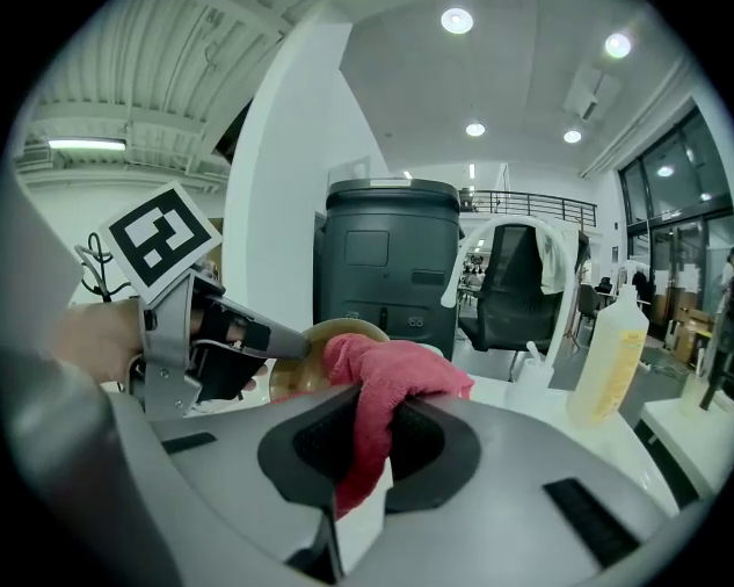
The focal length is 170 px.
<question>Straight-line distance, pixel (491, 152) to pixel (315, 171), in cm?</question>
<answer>About 644 cm</answer>
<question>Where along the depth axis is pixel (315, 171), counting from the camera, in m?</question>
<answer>About 0.56 m</answer>
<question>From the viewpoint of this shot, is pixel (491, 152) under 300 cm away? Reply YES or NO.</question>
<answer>NO</answer>
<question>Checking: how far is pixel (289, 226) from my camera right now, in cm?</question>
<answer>About 52 cm</answer>
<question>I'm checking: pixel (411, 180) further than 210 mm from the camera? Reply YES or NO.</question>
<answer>YES</answer>
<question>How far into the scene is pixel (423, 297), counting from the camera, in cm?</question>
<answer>About 60 cm</answer>
